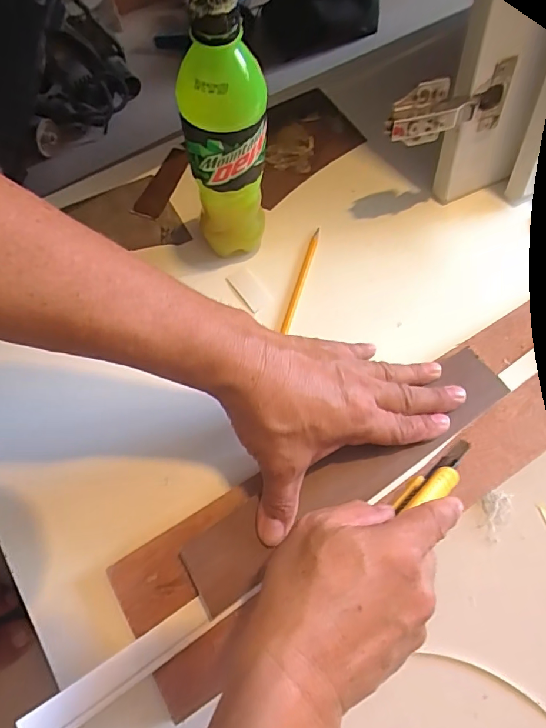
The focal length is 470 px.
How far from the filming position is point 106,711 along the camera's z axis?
316 mm

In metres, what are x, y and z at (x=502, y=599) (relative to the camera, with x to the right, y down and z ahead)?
(0.227, 0.233, 0.462)

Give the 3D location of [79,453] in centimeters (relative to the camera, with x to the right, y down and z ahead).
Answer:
(-16.5, 7.6, 39.7)

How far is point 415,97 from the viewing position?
39.2 centimetres

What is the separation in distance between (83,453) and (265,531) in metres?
0.177

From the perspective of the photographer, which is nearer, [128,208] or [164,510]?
[164,510]

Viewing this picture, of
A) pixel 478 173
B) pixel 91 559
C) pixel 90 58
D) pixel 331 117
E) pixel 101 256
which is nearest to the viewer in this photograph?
pixel 101 256

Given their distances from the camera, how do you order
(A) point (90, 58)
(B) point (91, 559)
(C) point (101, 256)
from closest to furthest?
(C) point (101, 256) < (B) point (91, 559) < (A) point (90, 58)

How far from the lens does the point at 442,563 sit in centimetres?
47.1

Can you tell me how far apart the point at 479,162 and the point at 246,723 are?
19.30 inches

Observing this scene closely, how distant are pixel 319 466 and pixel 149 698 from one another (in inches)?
7.79

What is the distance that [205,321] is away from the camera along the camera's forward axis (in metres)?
0.262

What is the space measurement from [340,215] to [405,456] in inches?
10.29

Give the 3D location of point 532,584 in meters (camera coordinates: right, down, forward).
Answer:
(0.260, 0.221, 0.469)

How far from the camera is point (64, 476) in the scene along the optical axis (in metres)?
0.391

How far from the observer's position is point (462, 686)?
0.430 meters

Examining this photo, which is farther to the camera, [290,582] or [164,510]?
[164,510]

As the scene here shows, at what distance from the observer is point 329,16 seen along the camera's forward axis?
0.711 meters

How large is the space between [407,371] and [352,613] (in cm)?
19.3

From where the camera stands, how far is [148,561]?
13.44 inches

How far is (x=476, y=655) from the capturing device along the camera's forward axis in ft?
1.442

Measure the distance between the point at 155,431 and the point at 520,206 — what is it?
1.429ft

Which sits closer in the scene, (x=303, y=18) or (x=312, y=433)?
(x=312, y=433)
